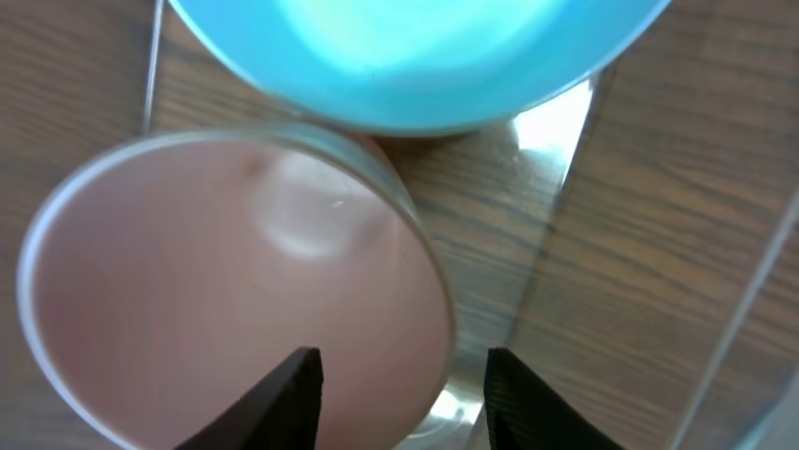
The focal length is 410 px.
| claw alignment to the blue bowl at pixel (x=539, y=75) | Right: 3.4cm / up: 6.3cm. |
| fingers to the blue bowl forward along the tool axis | 3.0cm. |
